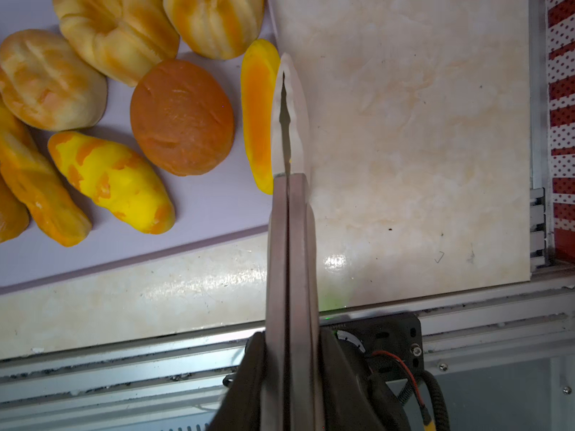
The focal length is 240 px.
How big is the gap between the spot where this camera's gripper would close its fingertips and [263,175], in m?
0.150

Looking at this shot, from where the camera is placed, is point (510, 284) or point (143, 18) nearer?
point (143, 18)

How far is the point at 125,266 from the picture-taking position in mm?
253

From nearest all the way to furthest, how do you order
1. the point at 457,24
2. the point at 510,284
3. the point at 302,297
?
the point at 302,297 < the point at 457,24 < the point at 510,284

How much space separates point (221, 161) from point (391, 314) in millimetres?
246

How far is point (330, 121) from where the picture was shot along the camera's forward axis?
9.83 inches

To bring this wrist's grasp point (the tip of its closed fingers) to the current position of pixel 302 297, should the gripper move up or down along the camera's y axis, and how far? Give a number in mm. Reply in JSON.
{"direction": "up", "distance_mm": 27}

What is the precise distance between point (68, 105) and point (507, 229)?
454 mm

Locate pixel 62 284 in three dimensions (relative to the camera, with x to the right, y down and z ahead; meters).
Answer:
(-0.250, 0.072, 0.270)

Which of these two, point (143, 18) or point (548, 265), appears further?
point (548, 265)

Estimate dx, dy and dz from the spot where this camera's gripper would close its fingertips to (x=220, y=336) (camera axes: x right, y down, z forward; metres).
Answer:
(-0.075, 0.079, 0.180)

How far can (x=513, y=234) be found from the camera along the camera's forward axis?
26.9 centimetres

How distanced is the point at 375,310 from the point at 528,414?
23.3cm

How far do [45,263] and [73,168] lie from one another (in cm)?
12.3

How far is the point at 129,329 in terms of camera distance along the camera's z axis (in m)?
0.278

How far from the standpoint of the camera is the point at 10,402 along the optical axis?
0.961 ft

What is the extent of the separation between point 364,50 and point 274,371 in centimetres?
27.3

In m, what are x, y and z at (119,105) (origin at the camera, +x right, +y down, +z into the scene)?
(-0.170, -0.105, 0.243)

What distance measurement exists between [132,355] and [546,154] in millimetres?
546

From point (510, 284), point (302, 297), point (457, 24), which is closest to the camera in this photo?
point (302, 297)

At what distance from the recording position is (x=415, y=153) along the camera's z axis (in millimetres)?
255

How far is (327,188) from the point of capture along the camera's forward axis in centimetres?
25.9

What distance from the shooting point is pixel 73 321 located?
27.6 cm

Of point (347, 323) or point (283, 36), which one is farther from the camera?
point (347, 323)

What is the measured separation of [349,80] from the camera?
24.5 cm

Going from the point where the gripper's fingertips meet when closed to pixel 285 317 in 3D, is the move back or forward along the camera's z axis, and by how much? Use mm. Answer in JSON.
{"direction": "back", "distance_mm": 25}

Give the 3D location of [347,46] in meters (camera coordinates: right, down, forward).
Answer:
(0.061, -0.159, 0.240)
